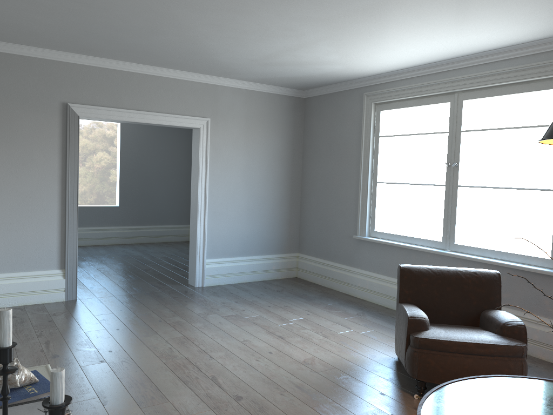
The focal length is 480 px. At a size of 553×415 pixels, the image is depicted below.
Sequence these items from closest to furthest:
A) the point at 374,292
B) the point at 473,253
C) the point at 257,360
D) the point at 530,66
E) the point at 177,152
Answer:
the point at 257,360, the point at 530,66, the point at 473,253, the point at 374,292, the point at 177,152

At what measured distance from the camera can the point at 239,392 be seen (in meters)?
3.29

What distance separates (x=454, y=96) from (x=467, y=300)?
2.23 m

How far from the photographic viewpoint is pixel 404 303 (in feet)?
12.5

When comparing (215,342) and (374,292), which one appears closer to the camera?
(215,342)

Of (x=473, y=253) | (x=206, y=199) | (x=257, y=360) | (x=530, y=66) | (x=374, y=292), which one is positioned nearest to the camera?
(x=257, y=360)

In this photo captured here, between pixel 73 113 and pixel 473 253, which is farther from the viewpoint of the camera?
pixel 73 113

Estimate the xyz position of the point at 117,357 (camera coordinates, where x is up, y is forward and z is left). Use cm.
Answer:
(-122, 381, 126)

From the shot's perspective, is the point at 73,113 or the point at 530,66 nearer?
the point at 530,66

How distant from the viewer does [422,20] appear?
373cm

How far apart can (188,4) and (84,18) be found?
1.03m

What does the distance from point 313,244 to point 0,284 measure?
3.90 meters

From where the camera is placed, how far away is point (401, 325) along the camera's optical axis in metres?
3.61

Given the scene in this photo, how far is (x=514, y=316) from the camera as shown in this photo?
11.3 feet

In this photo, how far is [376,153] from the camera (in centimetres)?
588

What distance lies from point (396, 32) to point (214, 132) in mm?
2939

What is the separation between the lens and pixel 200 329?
4.56 metres

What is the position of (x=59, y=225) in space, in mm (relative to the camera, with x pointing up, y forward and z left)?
(-236, 5327, 2412)

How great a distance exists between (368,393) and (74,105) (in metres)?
4.23

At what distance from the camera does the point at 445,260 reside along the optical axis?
16.4 ft

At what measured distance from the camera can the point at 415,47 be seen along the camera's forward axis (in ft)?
14.7

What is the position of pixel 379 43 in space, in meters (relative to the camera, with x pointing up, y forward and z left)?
(1.47, 4.39, -0.95)

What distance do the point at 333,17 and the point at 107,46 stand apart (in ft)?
8.05
